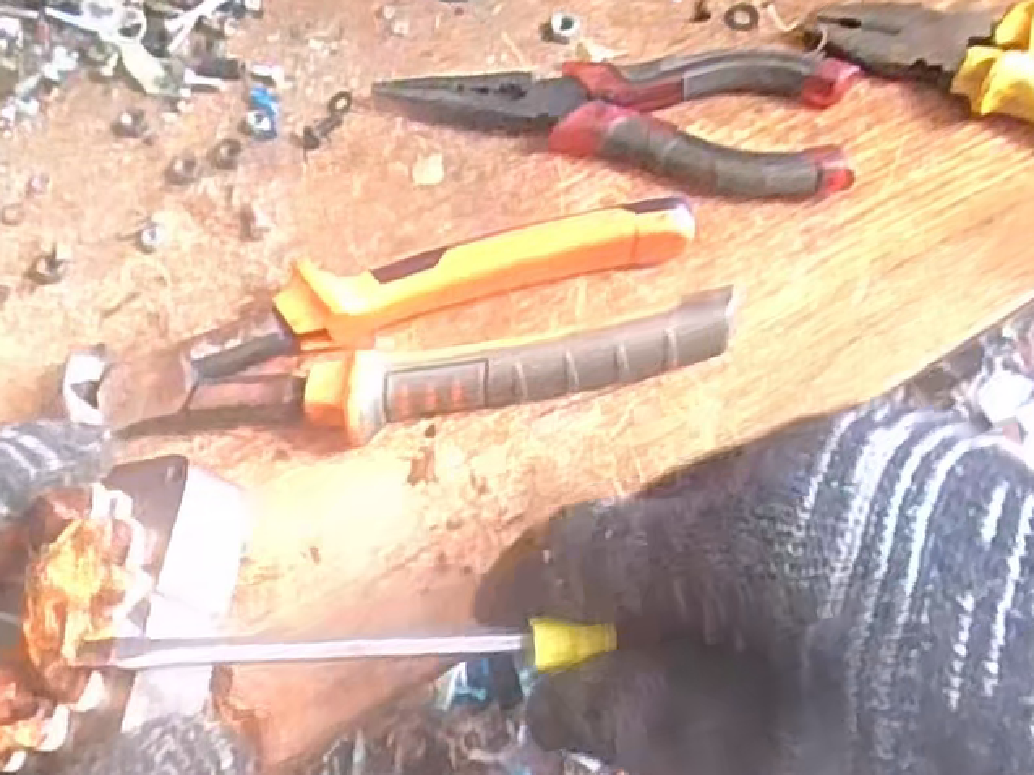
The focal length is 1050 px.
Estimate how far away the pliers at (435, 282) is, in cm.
31.8
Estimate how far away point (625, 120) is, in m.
0.345
